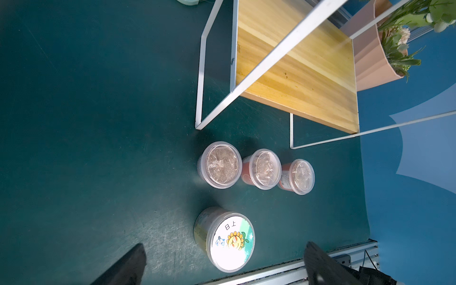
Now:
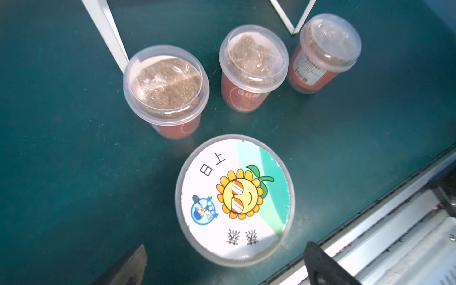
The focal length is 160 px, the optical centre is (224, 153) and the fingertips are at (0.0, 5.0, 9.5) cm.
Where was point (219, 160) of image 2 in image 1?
[233, 225]
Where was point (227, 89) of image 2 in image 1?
[244, 171]
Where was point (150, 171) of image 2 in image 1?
[185, 193]
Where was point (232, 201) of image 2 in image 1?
[231, 244]
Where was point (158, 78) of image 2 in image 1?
[221, 162]
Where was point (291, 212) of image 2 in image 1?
[248, 258]
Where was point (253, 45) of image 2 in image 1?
[268, 161]
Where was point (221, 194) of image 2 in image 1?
[228, 240]
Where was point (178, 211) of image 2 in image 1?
[210, 239]
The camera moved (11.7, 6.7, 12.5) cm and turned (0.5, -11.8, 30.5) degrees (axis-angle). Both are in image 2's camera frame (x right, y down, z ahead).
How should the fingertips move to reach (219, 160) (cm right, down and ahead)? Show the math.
Match in image 1: (233, 225)
Lens distortion: small, but non-square pixels can throw off triangulation
Depth by eye ≈ 11.1 cm
Right of the camera = (x − centre x) × depth / focal length = (219 − 224) × 11.1 / 160 = -0.3 cm
Down from the camera = (y − centre y) × depth / focal length = (160 − 153) × 11.1 / 160 = 0.5 cm
From the fingertips = (right, down, depth) − fingertips = (-0.3, 0.5, 11.1) − (0.0, 5.0, 9.5) = (-0.3, -4.5, 1.6) cm
If I closed now, would that point be between the fingertips? no
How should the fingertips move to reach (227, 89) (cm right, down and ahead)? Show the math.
Match in image 1: (244, 171)
Lens distortion: small, but non-square pixels can throw off triangulation
Depth by eye ≈ 19.0 cm
Right of the camera ≈ 0.3 cm
Down from the camera ≈ -7.1 cm
From the fingertips = (right, down, depth) − fingertips = (0.3, -7.1, 19.0) − (0.0, 5.0, 9.5) = (0.3, -12.1, 9.5) cm
If I closed now, would that point be between the fingertips? no
